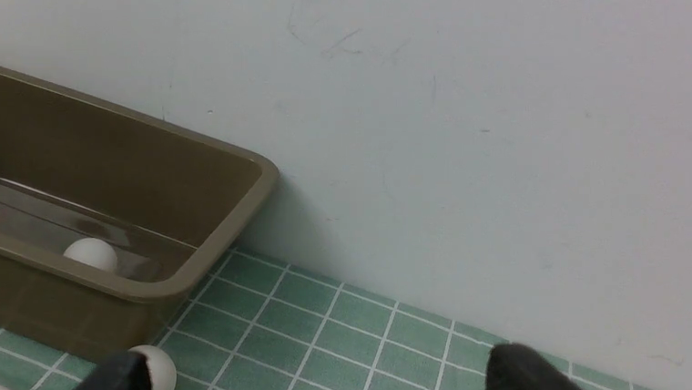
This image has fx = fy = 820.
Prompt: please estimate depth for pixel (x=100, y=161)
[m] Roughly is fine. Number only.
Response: 0.68

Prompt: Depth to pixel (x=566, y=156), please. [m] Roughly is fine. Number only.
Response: 0.60

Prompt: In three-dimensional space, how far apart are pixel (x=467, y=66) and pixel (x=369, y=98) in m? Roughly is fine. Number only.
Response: 0.08

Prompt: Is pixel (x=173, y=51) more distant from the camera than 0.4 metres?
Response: yes

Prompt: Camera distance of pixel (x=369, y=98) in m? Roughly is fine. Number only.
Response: 0.62

